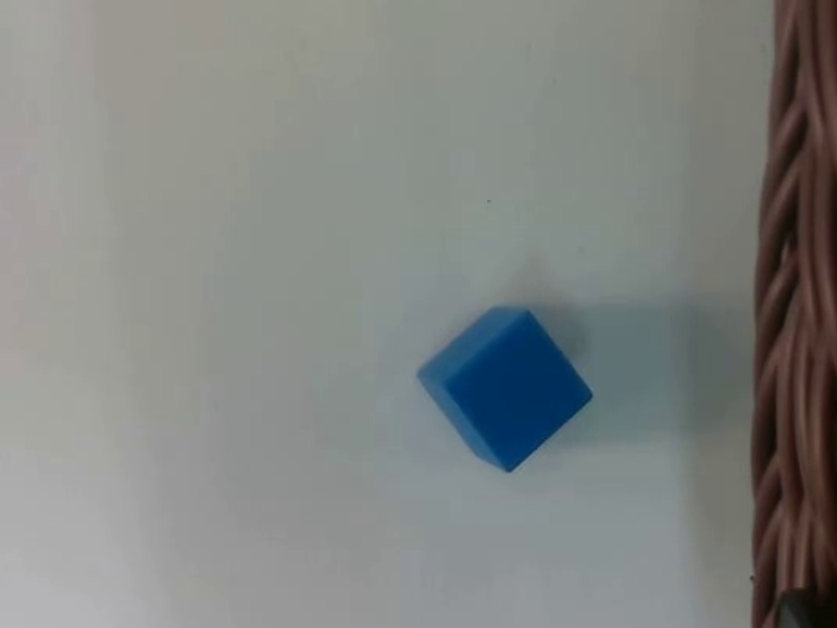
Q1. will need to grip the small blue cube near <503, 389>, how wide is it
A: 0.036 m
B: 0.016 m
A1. A

